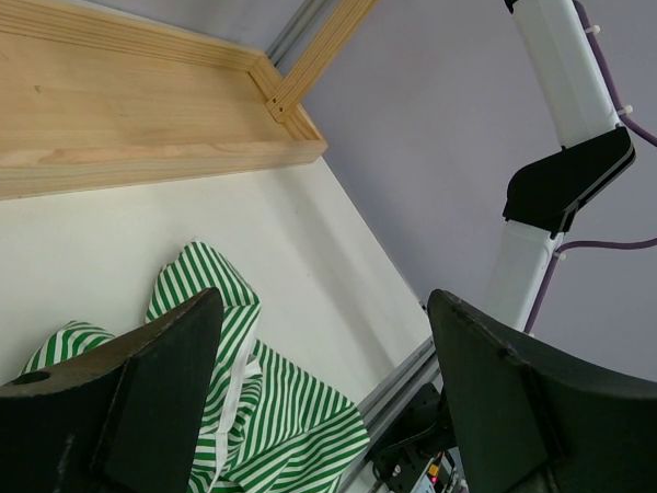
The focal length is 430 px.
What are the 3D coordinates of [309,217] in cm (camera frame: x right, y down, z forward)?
(-3.2, -4.8, 71.6)

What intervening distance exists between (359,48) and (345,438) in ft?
2.380

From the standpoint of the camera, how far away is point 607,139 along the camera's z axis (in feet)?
1.373

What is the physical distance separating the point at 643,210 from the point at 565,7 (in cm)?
39.9

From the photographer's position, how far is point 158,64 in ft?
2.144

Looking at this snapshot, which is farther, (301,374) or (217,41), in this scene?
(217,41)

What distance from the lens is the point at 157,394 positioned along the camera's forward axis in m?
0.093

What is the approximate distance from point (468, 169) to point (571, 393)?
2.550 ft

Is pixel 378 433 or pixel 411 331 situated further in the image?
pixel 411 331

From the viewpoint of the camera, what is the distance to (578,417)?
0.200ft

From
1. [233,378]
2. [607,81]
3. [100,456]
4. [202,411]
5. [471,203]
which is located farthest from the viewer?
[471,203]

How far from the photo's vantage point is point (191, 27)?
0.785m

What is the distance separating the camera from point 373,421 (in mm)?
563

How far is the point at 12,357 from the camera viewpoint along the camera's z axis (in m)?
0.333

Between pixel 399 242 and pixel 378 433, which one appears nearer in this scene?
pixel 378 433

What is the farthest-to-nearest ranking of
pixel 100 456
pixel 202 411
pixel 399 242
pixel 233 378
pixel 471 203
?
pixel 399 242 > pixel 471 203 > pixel 233 378 > pixel 202 411 > pixel 100 456

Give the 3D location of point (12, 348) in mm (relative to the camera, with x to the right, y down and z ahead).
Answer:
(-249, 81, 336)

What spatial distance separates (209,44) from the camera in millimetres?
713

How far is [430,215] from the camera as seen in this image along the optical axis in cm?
84.3

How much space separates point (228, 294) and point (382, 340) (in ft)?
0.986

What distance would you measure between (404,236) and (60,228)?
2.050ft

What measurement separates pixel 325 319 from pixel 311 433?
0.581 ft

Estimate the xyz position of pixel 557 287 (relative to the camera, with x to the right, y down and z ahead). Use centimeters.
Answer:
(40.8, 7.3, 74.9)
